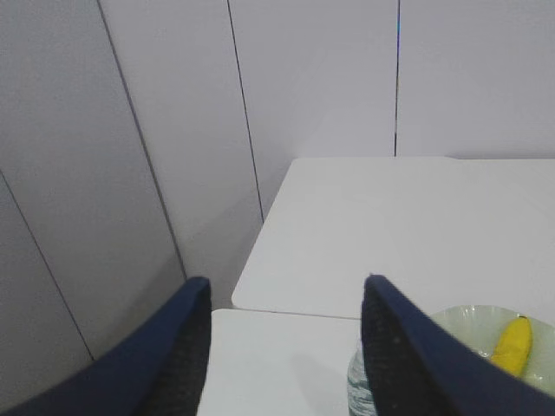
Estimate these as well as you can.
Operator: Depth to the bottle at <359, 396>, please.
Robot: Depth: 43.7cm.
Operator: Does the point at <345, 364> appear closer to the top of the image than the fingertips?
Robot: No.
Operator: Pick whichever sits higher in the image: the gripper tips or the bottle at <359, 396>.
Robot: The gripper tips are higher in the image.
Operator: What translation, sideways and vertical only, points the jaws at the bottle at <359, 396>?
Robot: 7.9cm right and 27.7cm down should do it.
